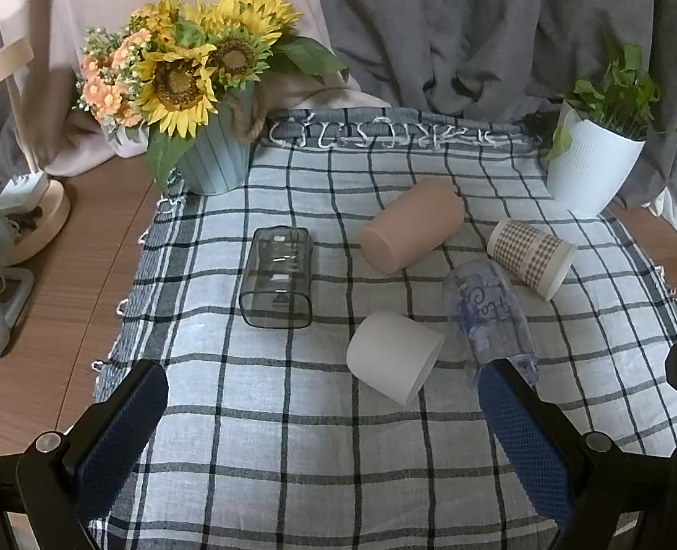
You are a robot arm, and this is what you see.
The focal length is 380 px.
Depth of the white cup seen at x=394, y=358 from the viewer?
Answer:
about 11.4 inches
Estimate the camera's range to the checked paper cup seen at x=529, y=257.
Answer:
about 14.9 inches
Say the depth of the pink cup seen at x=410, y=225.
Answer:
about 15.5 inches
